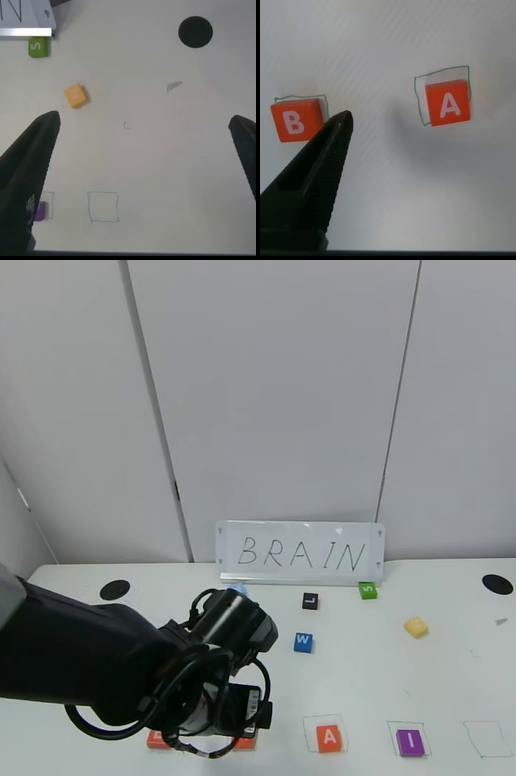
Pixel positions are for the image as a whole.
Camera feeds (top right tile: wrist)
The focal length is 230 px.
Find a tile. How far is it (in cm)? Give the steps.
Pixel: (449, 104)
Opposite edges: (445, 82), (452, 123)
Apparent size = √((452 − 445)² + (123 − 82)²) = 42 px
Real size ≈ 3.1 cm
Depth = focal length × real size ÷ apparent size = 230 × 3.1 ÷ 42 = 17.0 cm
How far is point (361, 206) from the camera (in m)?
0.210
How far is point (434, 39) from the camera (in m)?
0.166
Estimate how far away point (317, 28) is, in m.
0.161
